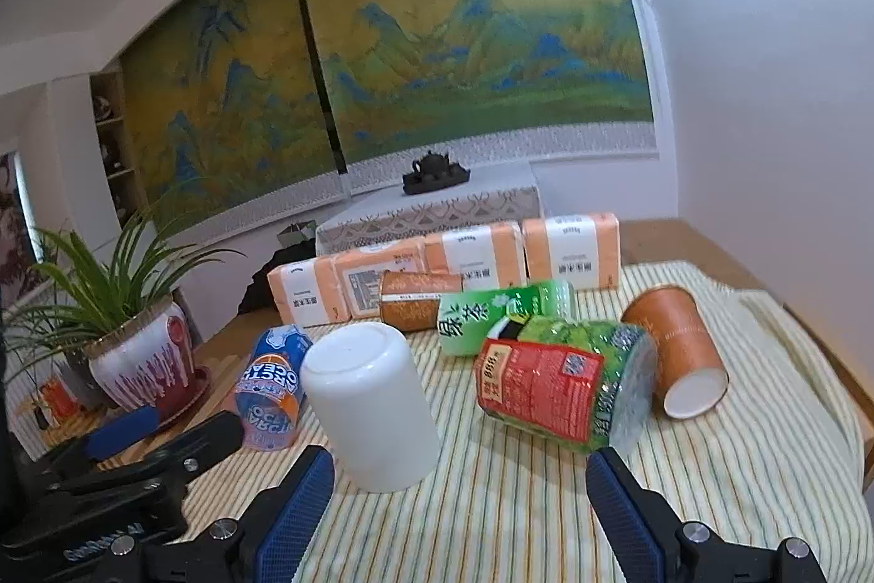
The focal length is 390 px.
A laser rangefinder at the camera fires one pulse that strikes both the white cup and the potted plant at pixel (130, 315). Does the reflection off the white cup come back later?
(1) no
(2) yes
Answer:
1
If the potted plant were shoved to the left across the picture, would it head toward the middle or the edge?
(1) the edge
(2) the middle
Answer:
1
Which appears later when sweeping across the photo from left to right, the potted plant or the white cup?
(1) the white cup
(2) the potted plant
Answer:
1
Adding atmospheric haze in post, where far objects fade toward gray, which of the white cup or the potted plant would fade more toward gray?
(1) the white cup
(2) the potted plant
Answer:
2
